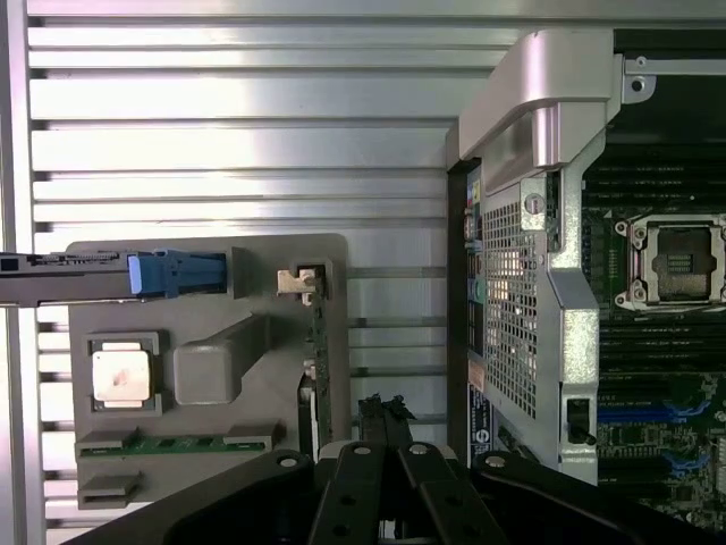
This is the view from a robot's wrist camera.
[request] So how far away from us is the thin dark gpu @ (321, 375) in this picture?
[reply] 11.4 in
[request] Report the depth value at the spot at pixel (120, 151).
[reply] 13.8 in
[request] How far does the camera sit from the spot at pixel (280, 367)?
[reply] 13.9 in
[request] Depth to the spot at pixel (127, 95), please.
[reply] 13.8 in
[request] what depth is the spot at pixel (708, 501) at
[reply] 13.7 in
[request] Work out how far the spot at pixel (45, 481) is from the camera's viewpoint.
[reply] 14.1 in
